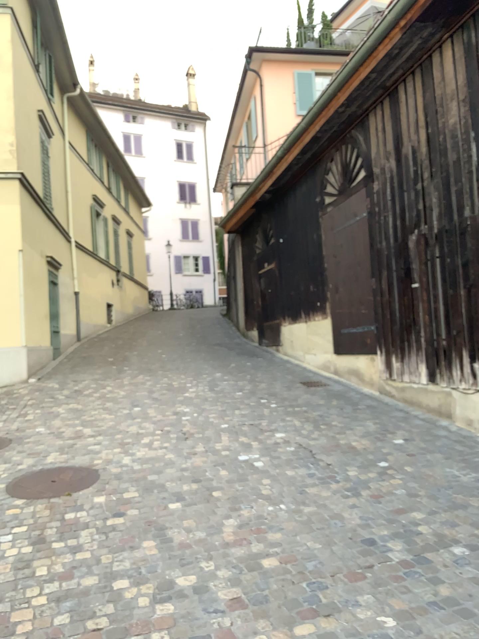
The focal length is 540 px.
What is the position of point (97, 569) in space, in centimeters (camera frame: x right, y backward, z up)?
(-80, -302, -141)

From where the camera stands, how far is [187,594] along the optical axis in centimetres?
275

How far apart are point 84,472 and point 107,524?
1.16 m

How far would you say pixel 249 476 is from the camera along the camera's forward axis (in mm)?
4406

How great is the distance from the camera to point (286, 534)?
132 inches

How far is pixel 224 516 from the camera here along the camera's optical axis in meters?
3.65

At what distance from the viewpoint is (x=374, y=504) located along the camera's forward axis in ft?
12.4

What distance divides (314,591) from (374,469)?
76.1 inches

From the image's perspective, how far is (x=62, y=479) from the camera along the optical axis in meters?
4.49

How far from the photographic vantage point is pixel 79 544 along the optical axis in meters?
3.32

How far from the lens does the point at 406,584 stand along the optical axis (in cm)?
275

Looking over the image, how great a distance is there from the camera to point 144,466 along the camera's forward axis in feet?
15.7

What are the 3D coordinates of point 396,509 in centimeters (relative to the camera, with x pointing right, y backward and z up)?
(107, -368, -131)

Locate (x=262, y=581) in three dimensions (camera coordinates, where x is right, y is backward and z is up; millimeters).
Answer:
(113, -2828, -1388)
